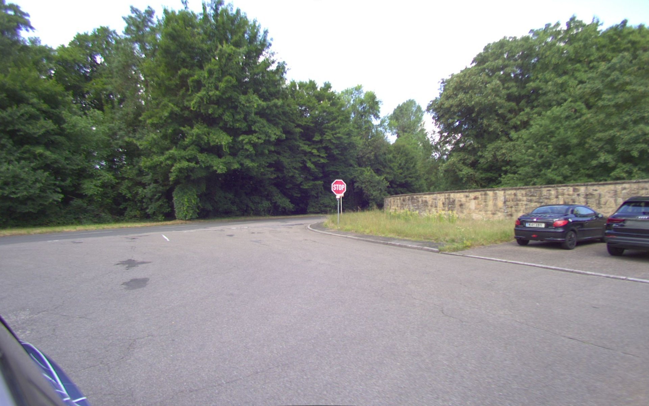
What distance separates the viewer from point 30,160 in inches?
917

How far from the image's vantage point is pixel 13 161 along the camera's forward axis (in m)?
21.9

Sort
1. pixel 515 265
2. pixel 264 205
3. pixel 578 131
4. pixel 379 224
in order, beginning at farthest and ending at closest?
1. pixel 264 205
2. pixel 578 131
3. pixel 379 224
4. pixel 515 265

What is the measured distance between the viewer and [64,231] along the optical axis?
2130 centimetres

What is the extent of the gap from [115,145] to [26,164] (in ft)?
23.2

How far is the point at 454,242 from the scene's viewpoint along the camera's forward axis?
12066 millimetres

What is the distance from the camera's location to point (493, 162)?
3562 centimetres

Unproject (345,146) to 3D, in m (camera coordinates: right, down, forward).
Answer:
(3.17, -6.55, 41.24)

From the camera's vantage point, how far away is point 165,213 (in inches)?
1316

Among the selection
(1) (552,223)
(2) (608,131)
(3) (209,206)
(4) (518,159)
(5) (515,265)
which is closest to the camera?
(5) (515,265)

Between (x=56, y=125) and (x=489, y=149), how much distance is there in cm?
3906

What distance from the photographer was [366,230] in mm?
17056

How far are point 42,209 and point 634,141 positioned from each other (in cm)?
4086

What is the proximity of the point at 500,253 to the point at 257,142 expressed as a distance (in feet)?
72.9

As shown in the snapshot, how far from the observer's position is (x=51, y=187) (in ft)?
80.2

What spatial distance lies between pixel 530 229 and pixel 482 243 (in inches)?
61.8

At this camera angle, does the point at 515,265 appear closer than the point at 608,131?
Yes

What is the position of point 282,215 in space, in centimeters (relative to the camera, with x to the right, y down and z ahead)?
(-490, 169, 4472)

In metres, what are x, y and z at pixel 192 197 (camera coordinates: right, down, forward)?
(-10.79, -0.38, 28.65)

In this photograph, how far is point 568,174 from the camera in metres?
24.9

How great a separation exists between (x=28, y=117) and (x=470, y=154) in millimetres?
40547

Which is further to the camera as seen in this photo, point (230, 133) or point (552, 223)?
point (230, 133)
